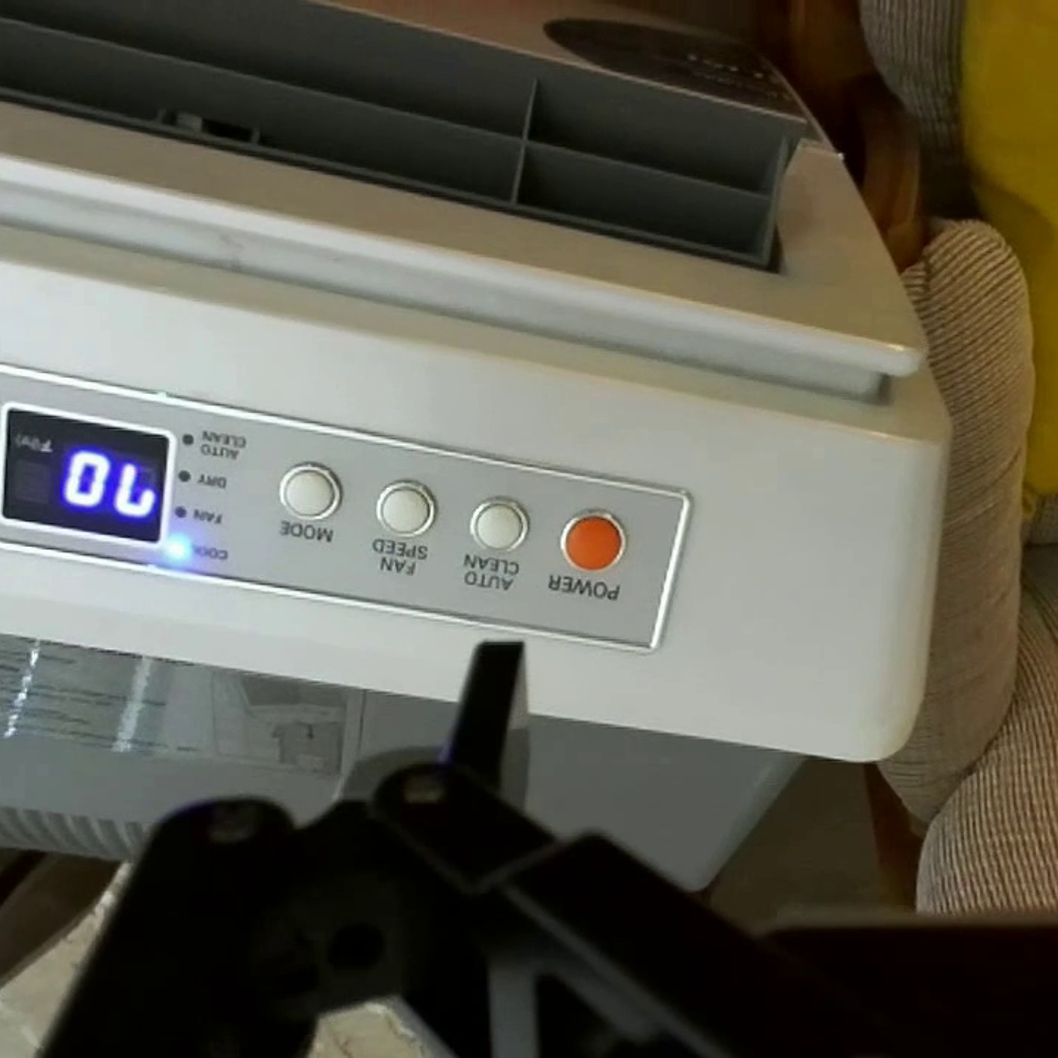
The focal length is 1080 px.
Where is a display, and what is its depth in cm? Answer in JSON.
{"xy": [87, 468], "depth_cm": 28.4}
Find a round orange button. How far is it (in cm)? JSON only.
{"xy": [595, 538], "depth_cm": 30.4}
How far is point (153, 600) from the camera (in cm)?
29.7
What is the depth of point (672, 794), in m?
0.38
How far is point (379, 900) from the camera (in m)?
0.11
